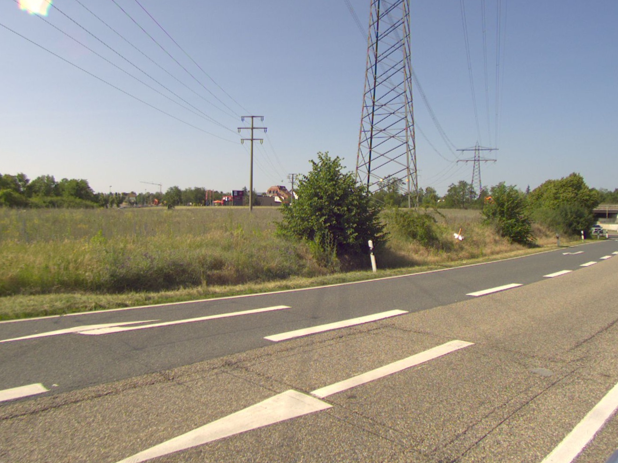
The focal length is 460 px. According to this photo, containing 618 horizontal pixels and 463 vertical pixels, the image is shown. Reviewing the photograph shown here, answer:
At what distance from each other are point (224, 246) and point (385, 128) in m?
40.0

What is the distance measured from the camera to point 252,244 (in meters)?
13.3

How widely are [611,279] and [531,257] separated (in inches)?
416

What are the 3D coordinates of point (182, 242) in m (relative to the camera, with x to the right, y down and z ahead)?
(-3.92, 0.33, 14.07)

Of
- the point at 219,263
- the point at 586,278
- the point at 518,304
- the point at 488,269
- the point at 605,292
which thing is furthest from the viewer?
the point at 488,269

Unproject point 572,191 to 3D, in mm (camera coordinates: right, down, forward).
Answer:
(35135, -5188, 66199)

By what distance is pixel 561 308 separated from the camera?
29.0ft

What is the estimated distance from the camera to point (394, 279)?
1334cm

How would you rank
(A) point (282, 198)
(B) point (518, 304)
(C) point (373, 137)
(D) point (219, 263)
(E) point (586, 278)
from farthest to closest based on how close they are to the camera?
(C) point (373, 137)
(A) point (282, 198)
(E) point (586, 278)
(D) point (219, 263)
(B) point (518, 304)

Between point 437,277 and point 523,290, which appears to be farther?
point 437,277

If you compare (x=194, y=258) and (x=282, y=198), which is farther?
(x=282, y=198)

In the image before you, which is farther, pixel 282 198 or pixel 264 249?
pixel 282 198

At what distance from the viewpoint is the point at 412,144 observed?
5531 centimetres

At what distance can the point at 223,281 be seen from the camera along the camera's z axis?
1242 cm

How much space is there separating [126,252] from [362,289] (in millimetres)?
6018

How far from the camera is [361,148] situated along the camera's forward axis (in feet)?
175

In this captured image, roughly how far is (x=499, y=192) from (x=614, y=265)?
19.3 metres

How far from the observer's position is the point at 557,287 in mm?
12041

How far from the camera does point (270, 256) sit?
14973 millimetres

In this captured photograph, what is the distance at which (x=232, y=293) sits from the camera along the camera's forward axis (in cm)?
986

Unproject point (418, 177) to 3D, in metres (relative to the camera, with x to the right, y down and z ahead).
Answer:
(12.64, -6.10, 55.67)

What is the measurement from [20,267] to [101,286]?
1.71m

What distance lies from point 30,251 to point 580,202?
60832 mm
